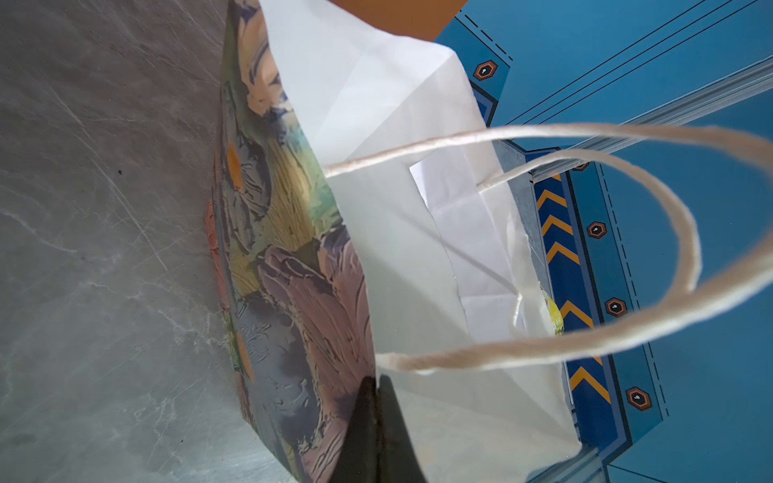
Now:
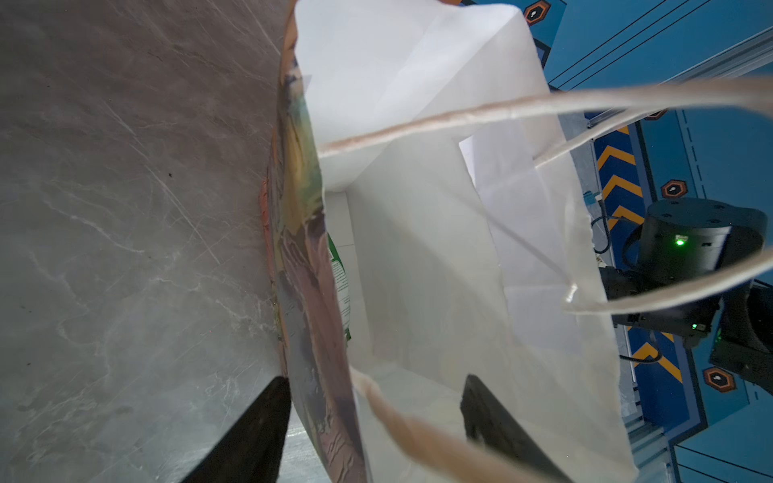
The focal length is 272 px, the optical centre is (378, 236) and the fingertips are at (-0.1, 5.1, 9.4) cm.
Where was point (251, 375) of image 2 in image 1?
[192, 395]
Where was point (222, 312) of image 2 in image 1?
[164, 324]
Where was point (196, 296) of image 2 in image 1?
[135, 305]
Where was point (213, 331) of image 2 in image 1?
[151, 345]
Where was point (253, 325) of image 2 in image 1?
[200, 339]
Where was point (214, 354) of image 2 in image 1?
[149, 371]
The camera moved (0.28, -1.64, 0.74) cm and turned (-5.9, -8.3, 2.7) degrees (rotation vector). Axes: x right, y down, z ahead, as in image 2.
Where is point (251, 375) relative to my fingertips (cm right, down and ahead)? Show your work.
Match in image 1: (192, 395)
Lens distortion: small
With the camera's turn undone = (192, 395) rotated by (5.9, 8.3, -2.7) degrees = (258, 356)
Disparity in y = 356 - 375 = -19 px
Pixels from centre = 356 - 236 = 120 px
Depth = (focal length * move down - pixels from centre * move ahead) / disparity = (272 * (-1.64) - 120 * 0.74) / (-19) = (-446.08 - 88.8) / (-19) = -534.88 / (-19) = 28.2 cm
Right of the camera ~ -13.1 cm
Down from the camera ~ 13.5 cm
From the fingertips = (right, down, depth) - fingertips = (-13.1, 13.5, 28.2) - (-0.1, 5.1, 9.4) = (-13.0, 8.4, 18.8) cm
Would the fingertips close on that exact spot? no
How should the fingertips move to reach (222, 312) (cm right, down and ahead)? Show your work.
Match in image 1: (164, 324)
Lens distortion: small
With the camera's turn undone = (164, 324) rotated by (5.9, 8.3, -2.7) degrees = (229, 295)
Disparity in y = 295 - 312 = -17 px
Pixels from centre = 295 - 236 = 59 px
Depth = (focal length * move down - pixels from centre * move ahead) / disparity = (272 * (-1.64) - 59 * 0.74) / (-17) = (-446.08 - 43.66) / (-17) = -489.74 / (-17) = 28.8 cm
Right of the camera ~ -16.5 cm
Down from the camera ~ 7.6 cm
From the fingertips = (right, down, depth) - fingertips = (-16.5, 7.6, 28.8) - (-0.1, 5.1, 9.4) = (-16.4, 2.5, 19.4) cm
Would the fingertips close on that exact spot? no
